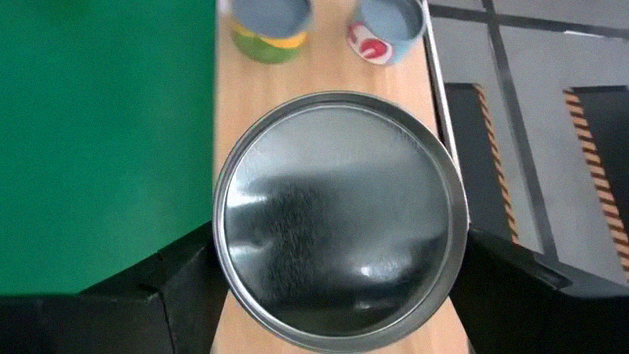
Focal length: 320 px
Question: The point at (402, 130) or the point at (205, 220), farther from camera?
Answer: the point at (205, 220)

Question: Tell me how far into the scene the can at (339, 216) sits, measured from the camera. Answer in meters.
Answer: 0.084 meters

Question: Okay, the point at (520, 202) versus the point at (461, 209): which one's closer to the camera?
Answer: the point at (461, 209)

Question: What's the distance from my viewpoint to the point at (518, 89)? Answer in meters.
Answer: 1.682 meters

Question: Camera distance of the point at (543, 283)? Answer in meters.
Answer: 0.062 meters

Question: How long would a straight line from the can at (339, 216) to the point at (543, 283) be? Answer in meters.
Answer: 0.045 meters

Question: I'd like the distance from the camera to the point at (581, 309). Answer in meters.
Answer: 0.055 meters

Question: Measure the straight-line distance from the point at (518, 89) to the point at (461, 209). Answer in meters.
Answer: 1.973 meters

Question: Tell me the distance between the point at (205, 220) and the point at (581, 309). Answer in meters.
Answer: 0.261 meters

